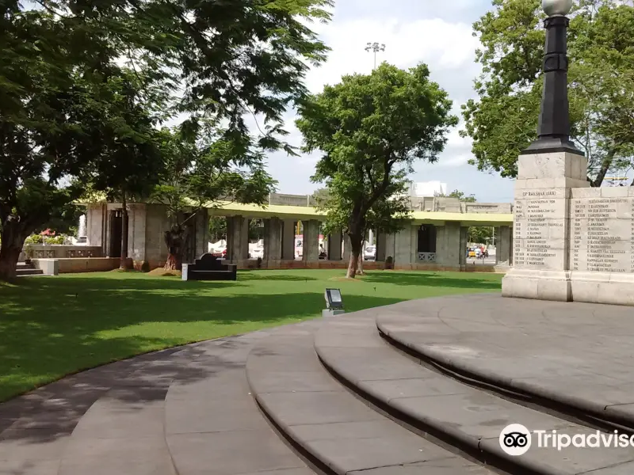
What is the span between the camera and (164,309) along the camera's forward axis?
14.6 metres

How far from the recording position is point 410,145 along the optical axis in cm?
2778

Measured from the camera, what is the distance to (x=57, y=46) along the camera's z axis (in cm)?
924

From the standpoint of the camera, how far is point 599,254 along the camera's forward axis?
10894 millimetres

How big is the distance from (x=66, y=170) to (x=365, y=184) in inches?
577

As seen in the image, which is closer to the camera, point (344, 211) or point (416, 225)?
point (344, 211)

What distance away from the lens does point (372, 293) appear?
69.7 ft

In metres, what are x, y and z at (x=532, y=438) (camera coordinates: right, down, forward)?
(1.39, 1.30, 3.74)

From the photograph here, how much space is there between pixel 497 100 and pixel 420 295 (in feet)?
39.5

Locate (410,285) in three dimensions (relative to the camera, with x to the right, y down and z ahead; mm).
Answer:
(4280, 2203, 26674)

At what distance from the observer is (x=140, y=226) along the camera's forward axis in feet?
114

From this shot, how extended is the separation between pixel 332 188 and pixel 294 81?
1754 centimetres

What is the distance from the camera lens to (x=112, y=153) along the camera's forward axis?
2077 cm

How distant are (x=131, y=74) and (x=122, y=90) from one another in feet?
10.6

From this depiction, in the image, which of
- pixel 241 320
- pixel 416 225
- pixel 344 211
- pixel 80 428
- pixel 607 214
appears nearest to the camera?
pixel 80 428

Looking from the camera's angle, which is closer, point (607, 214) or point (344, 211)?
point (607, 214)

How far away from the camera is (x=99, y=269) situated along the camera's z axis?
33.6m

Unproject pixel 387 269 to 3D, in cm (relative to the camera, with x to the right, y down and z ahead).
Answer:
(559, 253, 4578)

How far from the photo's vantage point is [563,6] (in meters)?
11.6

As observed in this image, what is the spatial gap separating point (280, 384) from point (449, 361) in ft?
5.67

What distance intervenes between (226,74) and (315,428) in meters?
10.4

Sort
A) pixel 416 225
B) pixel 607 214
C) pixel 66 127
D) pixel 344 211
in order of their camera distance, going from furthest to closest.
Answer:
1. pixel 416 225
2. pixel 344 211
3. pixel 66 127
4. pixel 607 214
